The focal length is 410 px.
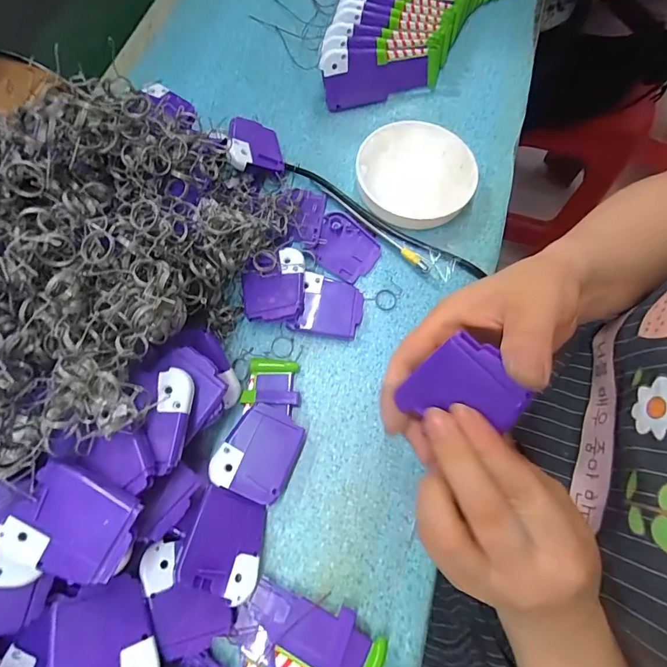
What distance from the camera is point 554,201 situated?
1.244 meters

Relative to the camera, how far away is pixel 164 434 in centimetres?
24.9

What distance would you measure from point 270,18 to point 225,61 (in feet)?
0.256

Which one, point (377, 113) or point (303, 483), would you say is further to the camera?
point (377, 113)

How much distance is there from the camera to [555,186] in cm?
123.0

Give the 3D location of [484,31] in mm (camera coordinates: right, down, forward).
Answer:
(172, -345, 448)

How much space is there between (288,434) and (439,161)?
271mm

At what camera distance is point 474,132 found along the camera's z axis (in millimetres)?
406

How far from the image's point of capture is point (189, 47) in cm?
43.3

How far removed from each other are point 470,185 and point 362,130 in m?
0.126

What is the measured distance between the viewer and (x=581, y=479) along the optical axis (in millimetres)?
296

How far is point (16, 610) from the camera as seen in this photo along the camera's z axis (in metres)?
0.225

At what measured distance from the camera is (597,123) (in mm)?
732

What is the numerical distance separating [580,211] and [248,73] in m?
0.818

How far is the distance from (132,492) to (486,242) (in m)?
0.333

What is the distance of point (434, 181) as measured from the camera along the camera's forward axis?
367mm

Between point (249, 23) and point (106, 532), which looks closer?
point (106, 532)

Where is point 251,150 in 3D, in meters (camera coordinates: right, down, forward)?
(-0.073, -0.164, 0.355)

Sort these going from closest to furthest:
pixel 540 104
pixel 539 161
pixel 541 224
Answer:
pixel 540 104, pixel 541 224, pixel 539 161

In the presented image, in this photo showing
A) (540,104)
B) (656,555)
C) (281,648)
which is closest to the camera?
(656,555)

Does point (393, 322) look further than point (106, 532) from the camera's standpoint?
Yes

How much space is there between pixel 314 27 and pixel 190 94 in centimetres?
15.4

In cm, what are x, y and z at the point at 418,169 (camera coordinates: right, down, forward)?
(7.8, -15.2, 36.8)
